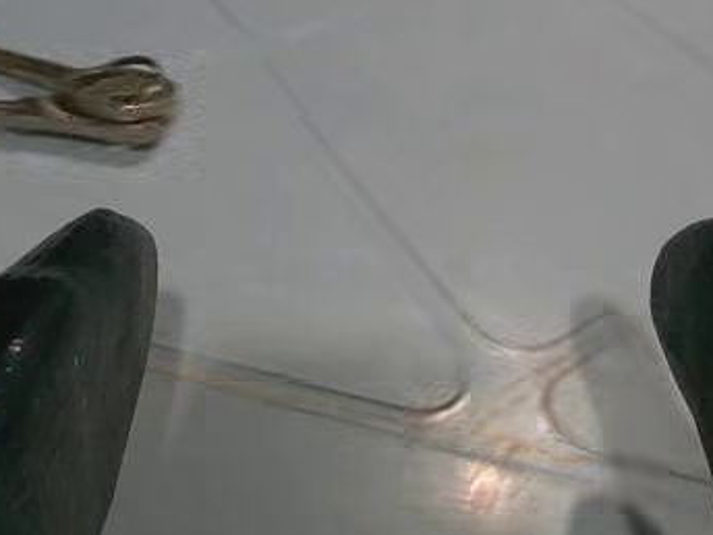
what is the distance from camera to the point at 21,142 minus the distance to the point at 349,424
Round it. Reply in plain English.
5 cm behind.
camera to the point at 676,133 distance pls
Round it. Reply in plain English.
18 cm or so.
How far away does the point at 531,314 sit from the point where this was shot? Round it. Reply in plain English.
The point at 531,314 sits about 13 cm away.
How much greater is the camera distance to the point at 608,299 than to the point at 71,509? Round it. Reply in plain English.
6 cm farther.
Measure the point at 531,314 to the point at 71,509, straight line. Round it. Reply in plain English.
My estimate is 8 cm.
Say the depth of the point at 311,446. Round it. Reply in plain English.
Estimated at 12 cm.
